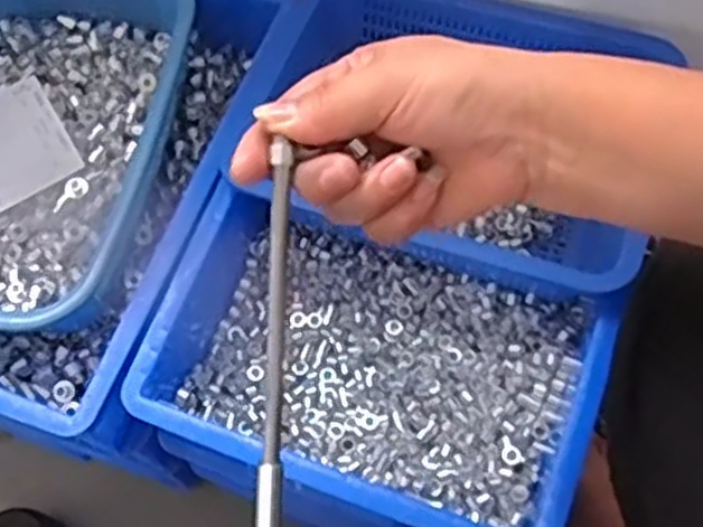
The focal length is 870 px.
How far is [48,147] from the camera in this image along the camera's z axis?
2.314 ft

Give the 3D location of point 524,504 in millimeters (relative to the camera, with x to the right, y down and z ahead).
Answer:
(119, 166, 607)

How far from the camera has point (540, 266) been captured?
1.961ft

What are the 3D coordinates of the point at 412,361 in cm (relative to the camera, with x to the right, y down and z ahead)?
(4.7, 7.7, 67.9)

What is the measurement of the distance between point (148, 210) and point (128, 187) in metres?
0.04

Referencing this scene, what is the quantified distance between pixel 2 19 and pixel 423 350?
1.623 ft

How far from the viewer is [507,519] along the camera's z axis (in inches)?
23.75

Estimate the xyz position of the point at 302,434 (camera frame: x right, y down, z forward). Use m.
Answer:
(-0.038, 0.132, 0.669)

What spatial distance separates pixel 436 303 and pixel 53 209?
0.32 meters

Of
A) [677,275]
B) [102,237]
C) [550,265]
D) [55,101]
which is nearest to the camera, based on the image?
[677,275]

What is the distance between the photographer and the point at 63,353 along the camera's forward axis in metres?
0.68

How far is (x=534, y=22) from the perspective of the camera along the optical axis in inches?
27.36

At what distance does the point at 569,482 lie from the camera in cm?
56.5

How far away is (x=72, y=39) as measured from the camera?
0.78 m

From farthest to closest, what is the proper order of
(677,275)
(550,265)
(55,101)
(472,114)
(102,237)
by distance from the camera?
(55,101), (102,237), (550,265), (677,275), (472,114)

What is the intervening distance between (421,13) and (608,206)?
0.41 m

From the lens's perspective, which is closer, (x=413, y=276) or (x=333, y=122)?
(x=333, y=122)

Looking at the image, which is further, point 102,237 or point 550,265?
point 102,237

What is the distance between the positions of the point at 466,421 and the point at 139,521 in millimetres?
405

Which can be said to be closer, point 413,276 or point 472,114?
point 472,114

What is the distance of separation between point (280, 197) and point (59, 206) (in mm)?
381

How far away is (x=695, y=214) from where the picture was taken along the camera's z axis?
35.7 centimetres

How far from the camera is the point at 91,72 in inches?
29.81
